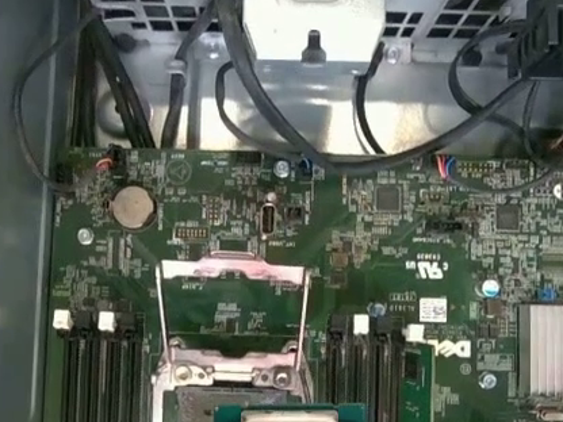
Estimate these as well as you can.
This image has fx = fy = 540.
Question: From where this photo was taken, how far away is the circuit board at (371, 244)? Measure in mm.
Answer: I'd estimate 260 mm.

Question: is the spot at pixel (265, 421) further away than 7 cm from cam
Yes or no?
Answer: Yes

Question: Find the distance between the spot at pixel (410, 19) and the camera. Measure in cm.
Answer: Approximately 27 cm.

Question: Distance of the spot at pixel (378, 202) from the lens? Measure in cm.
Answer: About 26 cm.

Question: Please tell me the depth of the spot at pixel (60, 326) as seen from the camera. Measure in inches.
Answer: Depth: 9 in.

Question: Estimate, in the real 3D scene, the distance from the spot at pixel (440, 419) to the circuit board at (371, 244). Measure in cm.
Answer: Straight line: 9 cm.

